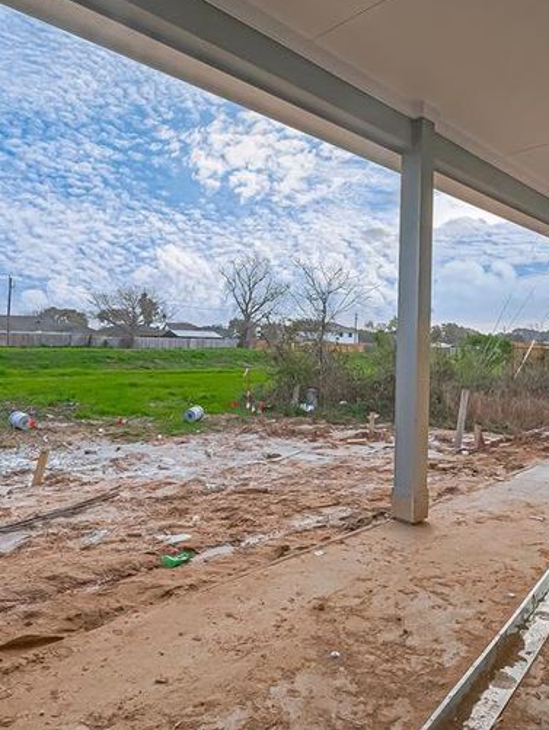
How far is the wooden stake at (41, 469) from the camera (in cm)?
451.6
